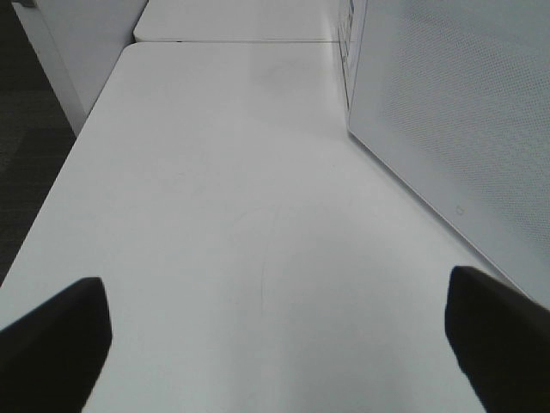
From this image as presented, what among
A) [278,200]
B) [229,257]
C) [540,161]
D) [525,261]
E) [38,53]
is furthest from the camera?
[38,53]

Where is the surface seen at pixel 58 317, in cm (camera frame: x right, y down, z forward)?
(-4.8, 2.9, 9.5)

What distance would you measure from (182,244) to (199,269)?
0.037 metres

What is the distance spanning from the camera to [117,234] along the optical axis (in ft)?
1.478

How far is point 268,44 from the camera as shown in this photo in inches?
27.80

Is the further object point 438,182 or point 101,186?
point 101,186

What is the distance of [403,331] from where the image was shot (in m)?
0.373

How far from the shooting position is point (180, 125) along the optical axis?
0.571m

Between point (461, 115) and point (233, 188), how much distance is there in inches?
9.86

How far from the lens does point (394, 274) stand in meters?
0.412

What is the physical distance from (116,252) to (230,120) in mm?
235

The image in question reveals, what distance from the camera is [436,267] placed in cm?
41.7

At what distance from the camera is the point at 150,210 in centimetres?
47.2

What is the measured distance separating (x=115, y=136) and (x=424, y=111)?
1.251 ft

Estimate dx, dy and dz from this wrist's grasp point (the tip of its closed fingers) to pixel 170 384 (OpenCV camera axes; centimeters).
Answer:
(-8.3, 12.7, 22.6)

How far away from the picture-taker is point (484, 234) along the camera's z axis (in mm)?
401

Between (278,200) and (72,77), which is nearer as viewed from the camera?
(278,200)

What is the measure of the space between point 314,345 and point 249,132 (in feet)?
0.958

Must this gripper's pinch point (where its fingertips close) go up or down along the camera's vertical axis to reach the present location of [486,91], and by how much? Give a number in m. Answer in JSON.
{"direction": "up", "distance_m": 0.108}

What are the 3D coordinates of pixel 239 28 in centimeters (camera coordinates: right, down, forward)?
(-5.9, -27.6, 74.1)

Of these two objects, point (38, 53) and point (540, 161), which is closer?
point (540, 161)

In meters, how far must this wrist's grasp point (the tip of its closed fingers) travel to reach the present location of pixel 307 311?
0.281

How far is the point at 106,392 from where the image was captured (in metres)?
0.344

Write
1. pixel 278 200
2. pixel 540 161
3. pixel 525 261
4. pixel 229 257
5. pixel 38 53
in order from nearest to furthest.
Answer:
pixel 540 161, pixel 525 261, pixel 229 257, pixel 278 200, pixel 38 53

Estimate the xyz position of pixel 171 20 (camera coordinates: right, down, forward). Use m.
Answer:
(-0.183, -0.300, 0.765)

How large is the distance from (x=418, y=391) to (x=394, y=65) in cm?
29.3

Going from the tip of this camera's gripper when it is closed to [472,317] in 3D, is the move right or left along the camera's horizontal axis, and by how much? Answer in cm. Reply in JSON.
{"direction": "right", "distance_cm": 5.0}
